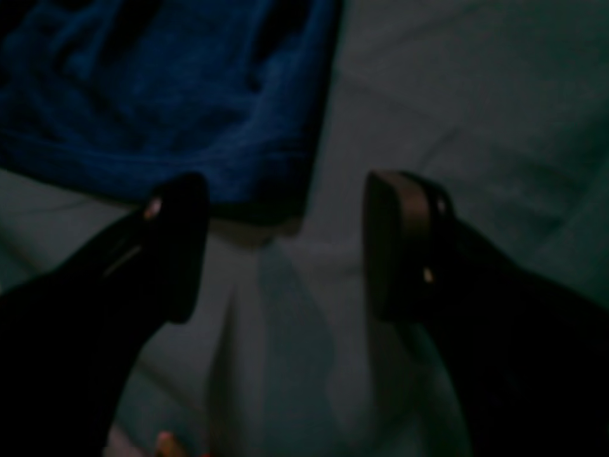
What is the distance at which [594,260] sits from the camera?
97 mm

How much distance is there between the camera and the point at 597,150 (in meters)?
0.096

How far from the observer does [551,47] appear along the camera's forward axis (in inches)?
3.92

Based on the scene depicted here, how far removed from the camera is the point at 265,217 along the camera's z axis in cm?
13.2

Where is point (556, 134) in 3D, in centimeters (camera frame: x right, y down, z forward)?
(7.2, -2.7, 10.0)

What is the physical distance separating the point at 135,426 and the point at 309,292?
0.367 feet

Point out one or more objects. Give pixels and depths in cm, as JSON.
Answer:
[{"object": "t-shirt", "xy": [158, 96], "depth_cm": 14.8}]

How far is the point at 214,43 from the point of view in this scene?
0.453 feet

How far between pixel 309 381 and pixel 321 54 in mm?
118

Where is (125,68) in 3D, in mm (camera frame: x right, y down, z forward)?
(-80, -72, 153)

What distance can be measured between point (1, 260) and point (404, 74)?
0.752 feet

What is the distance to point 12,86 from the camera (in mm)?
175

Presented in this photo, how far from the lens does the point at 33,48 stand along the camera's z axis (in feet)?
0.553

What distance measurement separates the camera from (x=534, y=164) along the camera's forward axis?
4.00 inches

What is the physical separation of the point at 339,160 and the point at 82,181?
0.125 metres

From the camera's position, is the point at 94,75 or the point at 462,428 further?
the point at 94,75

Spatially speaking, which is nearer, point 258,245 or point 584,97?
point 584,97
